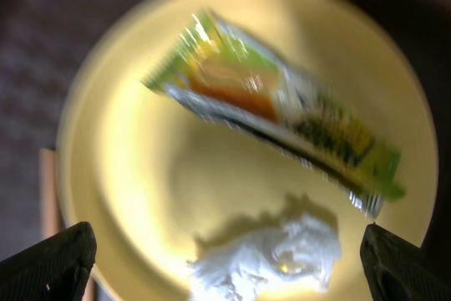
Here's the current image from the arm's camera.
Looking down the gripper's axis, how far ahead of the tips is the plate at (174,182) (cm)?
5.4cm ahead.
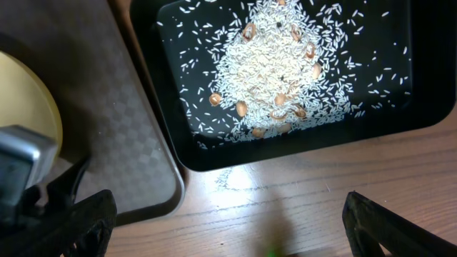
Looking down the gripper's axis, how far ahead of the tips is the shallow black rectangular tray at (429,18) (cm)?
16.3cm ahead.
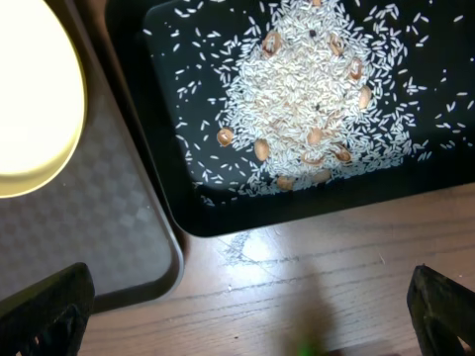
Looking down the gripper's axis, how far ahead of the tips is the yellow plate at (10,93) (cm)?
19.6cm ahead.
